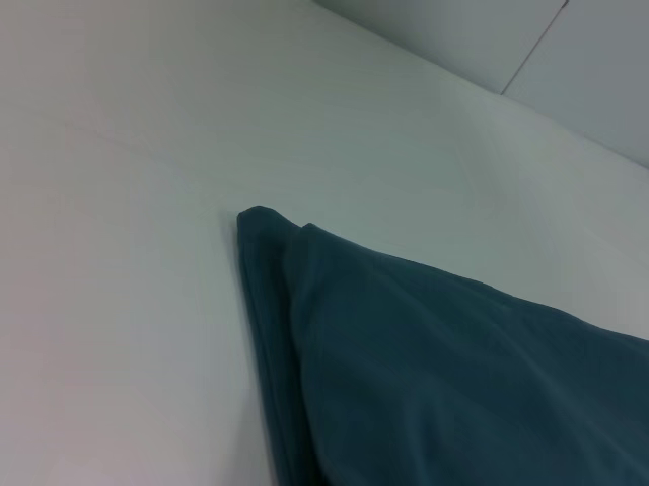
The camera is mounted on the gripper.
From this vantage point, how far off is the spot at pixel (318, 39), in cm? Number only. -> 74.3
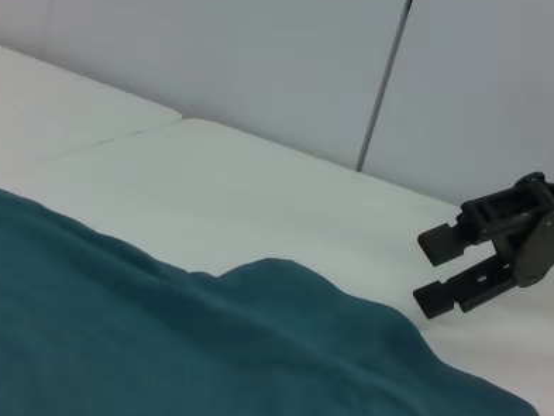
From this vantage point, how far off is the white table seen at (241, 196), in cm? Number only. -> 69.9
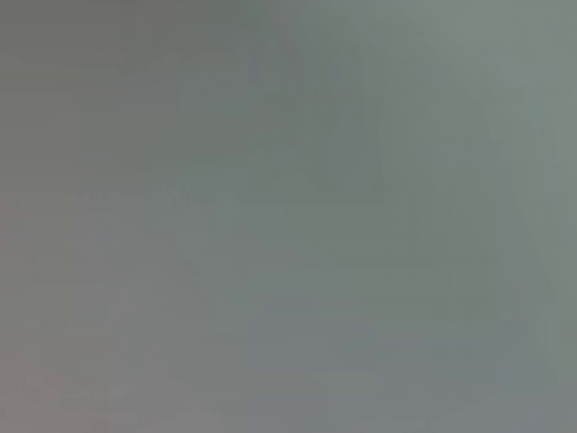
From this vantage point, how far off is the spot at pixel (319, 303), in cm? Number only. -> 43.1
